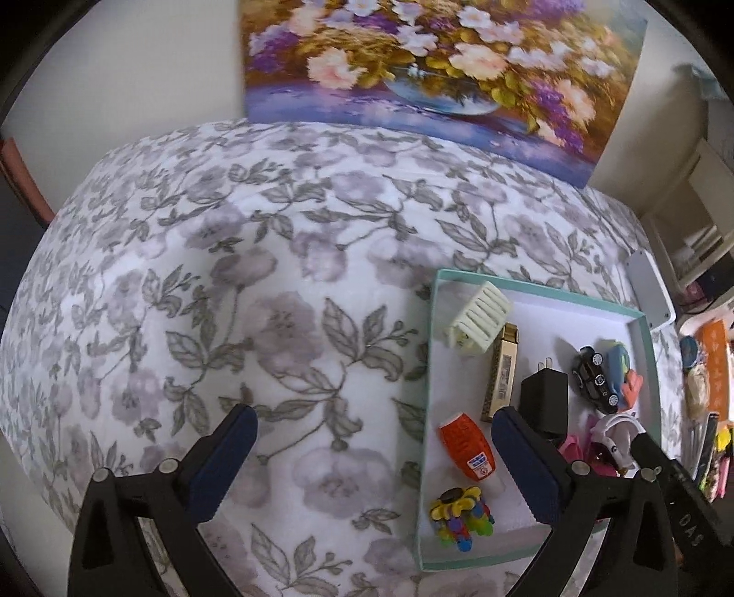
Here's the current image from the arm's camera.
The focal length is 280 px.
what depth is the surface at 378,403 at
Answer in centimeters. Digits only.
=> 20.6
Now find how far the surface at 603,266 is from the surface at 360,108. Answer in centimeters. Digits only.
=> 41.2
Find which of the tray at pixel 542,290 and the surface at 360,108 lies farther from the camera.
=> surface at 360,108
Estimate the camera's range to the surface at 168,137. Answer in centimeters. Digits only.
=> 35.6
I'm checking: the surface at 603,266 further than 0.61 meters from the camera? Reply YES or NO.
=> NO
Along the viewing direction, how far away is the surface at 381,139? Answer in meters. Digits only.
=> 0.337
